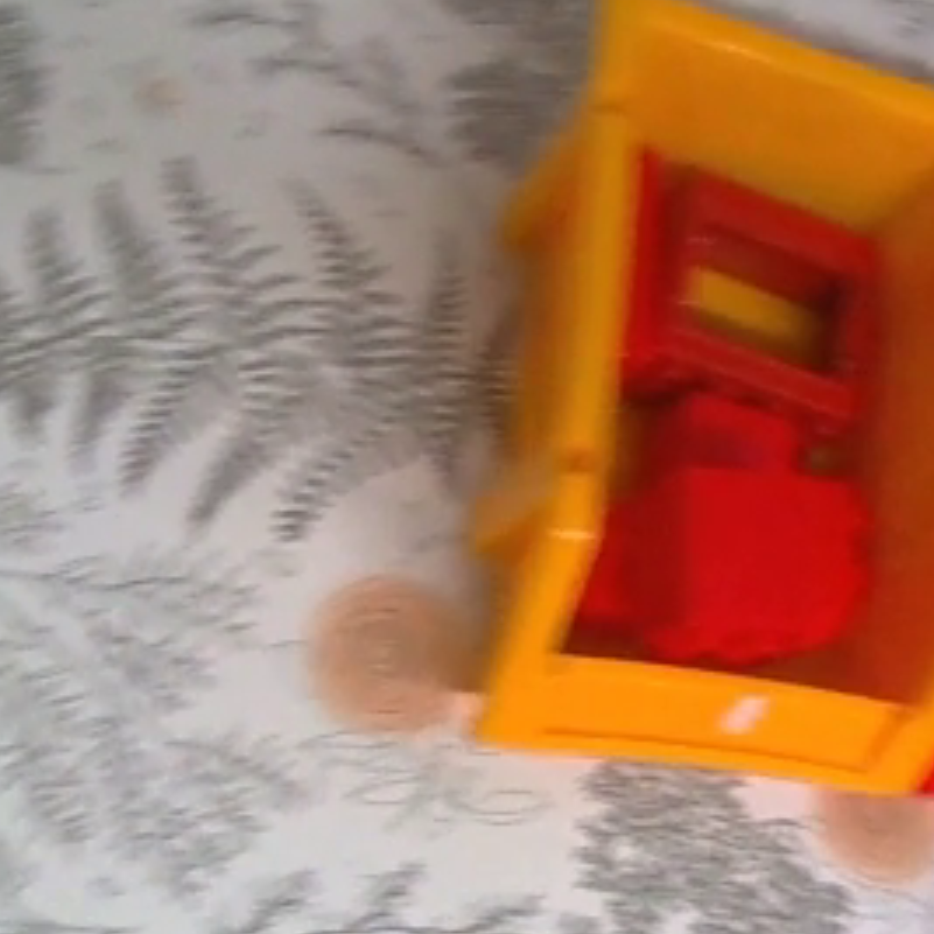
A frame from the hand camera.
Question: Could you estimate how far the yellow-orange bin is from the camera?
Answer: 372 millimeters.

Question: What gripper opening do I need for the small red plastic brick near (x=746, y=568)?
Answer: About 48 millimeters.

